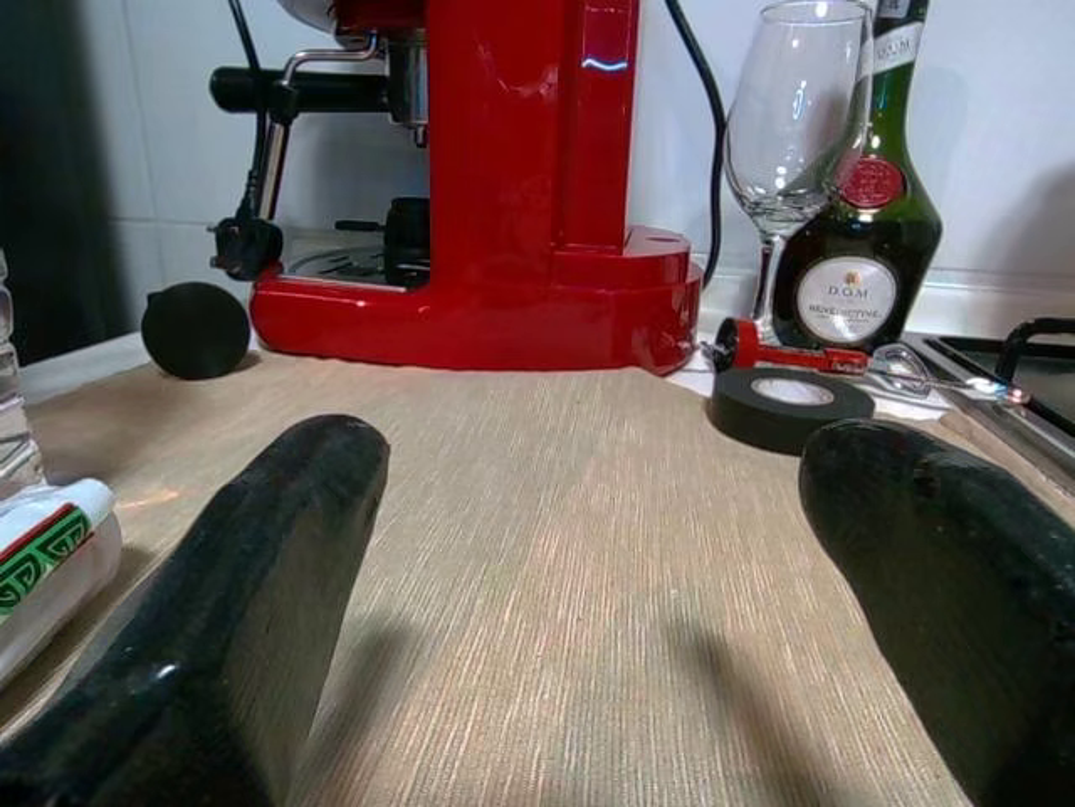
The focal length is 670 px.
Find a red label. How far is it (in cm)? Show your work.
Pixel: (875, 184)
Endpoints: (862, 207), (888, 164)
Size in pixels = √((888 - 862)² + (207 - 164)²) = 50 px
Actual size ≈ 3.0 cm
Distance = focal length × actual size / size in pixels = 670 × 3.0 / 50 = 40.2 cm
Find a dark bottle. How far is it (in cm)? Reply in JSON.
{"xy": [852, 268], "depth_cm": 39.1}
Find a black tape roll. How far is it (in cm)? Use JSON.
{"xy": [751, 407], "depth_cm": 28.0}
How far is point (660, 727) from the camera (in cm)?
13.9
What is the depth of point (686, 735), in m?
0.136
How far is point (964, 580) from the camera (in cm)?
6.9
